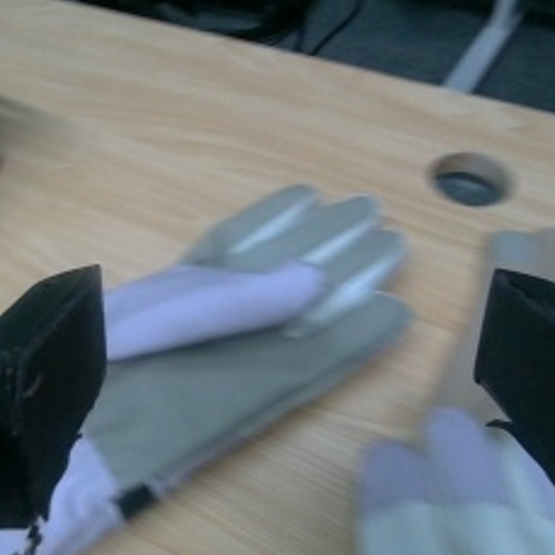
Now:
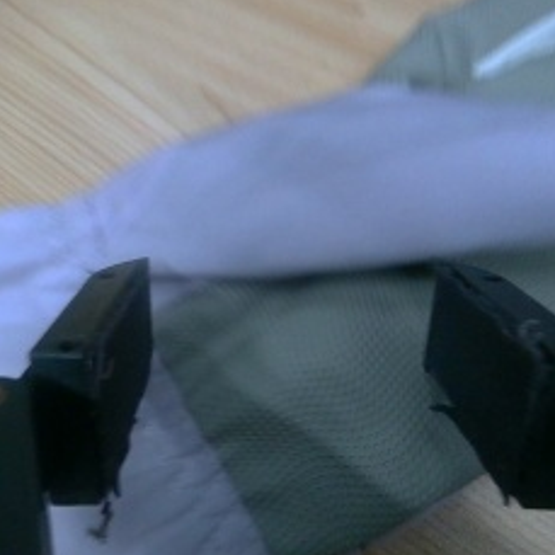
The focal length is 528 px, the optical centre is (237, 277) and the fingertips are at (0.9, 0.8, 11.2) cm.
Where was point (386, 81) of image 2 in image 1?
[185, 262]
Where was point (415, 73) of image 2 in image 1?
[199, 257]
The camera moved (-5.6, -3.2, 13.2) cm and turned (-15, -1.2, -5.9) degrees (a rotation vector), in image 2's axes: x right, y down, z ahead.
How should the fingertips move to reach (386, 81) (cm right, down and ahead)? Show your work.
Match in image 1: (185, 262)
Lens distortion: small
Corrected for the turn = (185, 262) rotated by (15, 1.2, 5.9) degrees = (203, 115)
Disparity in x = 203 - 386 = -183 px
Pixels from centre = 203 - 237 = -34 px
Depth = (focal length * move right - pixels from centre * move ahead) / disparity = (528 * (-5.6) - (-34) * 13.2) / (-183) = (-2956.8 - (-448.8)) / (-183) = -2508 / (-183) = 13.7 cm
Right of the camera = (x - centre x) * depth / focal length = (386 - 237) * 13.7 / 528 = 3.9 cm
Down from the camera = (y - centre y) * depth / focal length = (81 - 277) * 13.7 / 528 = -5.1 cm
Offset = (right, down, depth) - fingertips = (3.9, -5.1, 13.7) - (0.9, 0.8, 11.2) = (3.0, -5.9, 2.5) cm
Would closing now pinch that exact spot? no
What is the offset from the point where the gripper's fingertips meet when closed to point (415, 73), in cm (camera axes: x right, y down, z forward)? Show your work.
Match in image 1: (199, 257)
Lens distortion: small
Corrected for the turn = (199, 257) rotated by (15, 1.2, 5.9) degrees = (218, 111)
Disparity in x = 218 - 415 = -197 px
Pixels from centre = 218 - 237 = -19 px
Depth = (focal length * move right - pixels from centre * move ahead) / disparity = (528 * (-5.6) - (-19) * 13.2) / (-197) = (-2956.8 - (-250.8)) / (-197) = -2706 / (-197) = 13.7 cm
Right of the camera = (x - centre x) * depth / focal length = (415 - 237) * 13.7 / 528 = 4.6 cm
Down from the camera = (y - centre y) * depth / focal length = (73 - 277) * 13.7 / 528 = -5.3 cm
Offset = (right, down, depth) - fingertips = (4.6, -5.3, 13.7) - (0.9, 0.8, 11.2) = (3.7, -6.1, 2.5) cm
Would closing now pinch that exact spot? no
